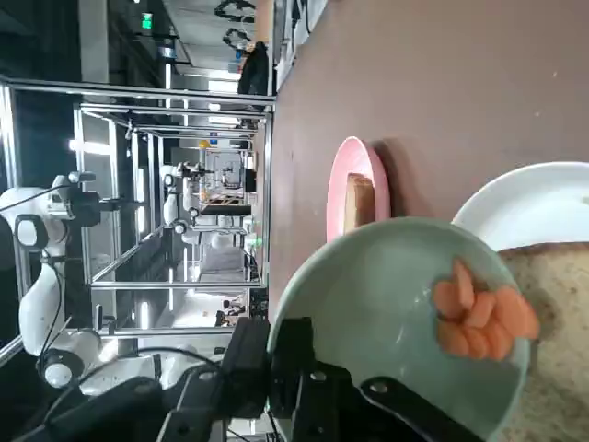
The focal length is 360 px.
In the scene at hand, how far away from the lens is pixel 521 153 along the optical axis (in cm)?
20.2

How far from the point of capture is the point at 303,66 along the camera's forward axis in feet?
3.061

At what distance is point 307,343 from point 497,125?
187mm

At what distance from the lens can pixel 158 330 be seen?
1.825 m

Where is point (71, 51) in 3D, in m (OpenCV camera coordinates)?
(-2.589, -1.990, 4.040)

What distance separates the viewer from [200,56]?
17.417 ft

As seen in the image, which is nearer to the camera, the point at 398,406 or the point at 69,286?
the point at 398,406

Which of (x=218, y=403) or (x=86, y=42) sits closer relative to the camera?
(x=218, y=403)

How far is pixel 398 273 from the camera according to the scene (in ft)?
0.550

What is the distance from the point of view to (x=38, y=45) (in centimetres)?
363.2

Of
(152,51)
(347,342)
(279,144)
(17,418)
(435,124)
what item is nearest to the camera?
(347,342)

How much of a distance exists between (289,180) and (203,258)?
152.62 inches

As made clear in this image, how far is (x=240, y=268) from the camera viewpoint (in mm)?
4778

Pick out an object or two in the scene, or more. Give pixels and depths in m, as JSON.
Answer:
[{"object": "cup", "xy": [386, 314], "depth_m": 0.176}, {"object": "toast", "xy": [552, 350], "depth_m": 0.154}]

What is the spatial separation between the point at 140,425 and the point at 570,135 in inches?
8.47

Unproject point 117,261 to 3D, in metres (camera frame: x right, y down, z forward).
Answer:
(-1.538, 0.310, 3.027)

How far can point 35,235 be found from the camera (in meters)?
0.944

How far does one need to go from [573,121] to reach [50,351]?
1248mm
